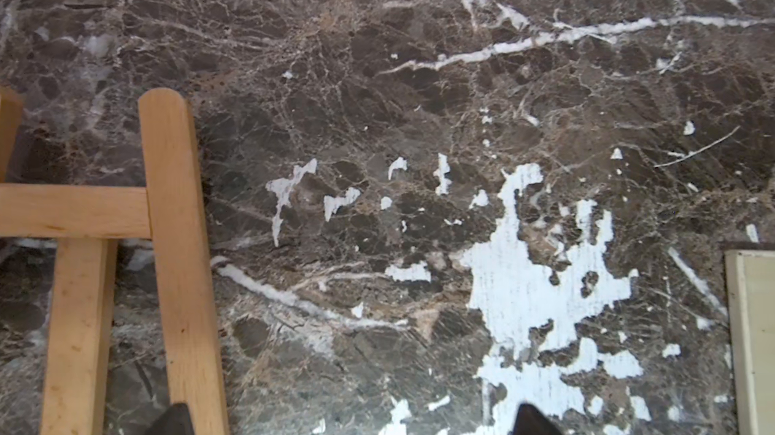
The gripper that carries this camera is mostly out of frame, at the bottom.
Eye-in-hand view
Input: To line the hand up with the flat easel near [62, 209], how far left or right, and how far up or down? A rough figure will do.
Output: Needs 4 inches to the left and 0 inches up to point at the flat easel near [62, 209].
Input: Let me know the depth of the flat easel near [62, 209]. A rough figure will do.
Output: It's roughly 6 inches from the lens.
